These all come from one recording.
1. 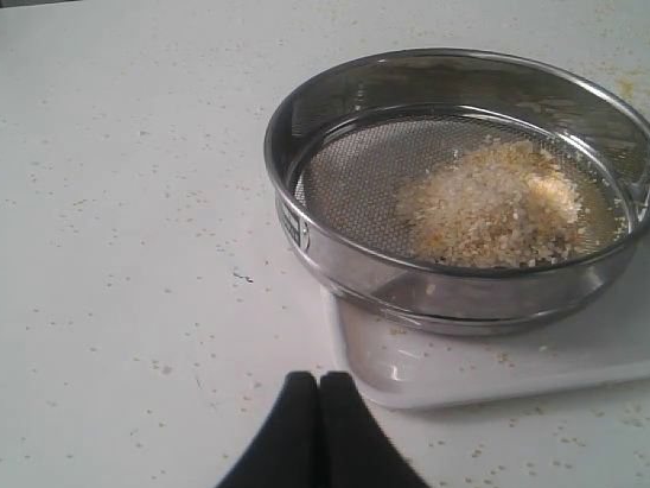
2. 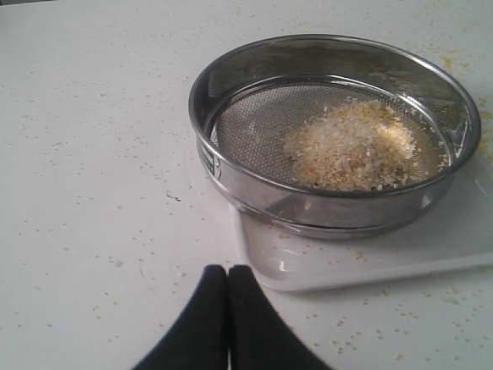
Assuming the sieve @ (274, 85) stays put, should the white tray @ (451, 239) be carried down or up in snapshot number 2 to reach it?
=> Up.
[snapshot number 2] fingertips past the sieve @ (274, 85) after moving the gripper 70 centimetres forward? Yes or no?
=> Yes.
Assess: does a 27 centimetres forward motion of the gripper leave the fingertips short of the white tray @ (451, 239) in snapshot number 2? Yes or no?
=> No.
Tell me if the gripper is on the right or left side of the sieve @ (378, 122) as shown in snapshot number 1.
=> Left.
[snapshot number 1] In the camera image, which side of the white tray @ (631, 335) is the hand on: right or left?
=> Left.
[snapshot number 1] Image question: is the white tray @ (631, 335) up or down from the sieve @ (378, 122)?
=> Down.
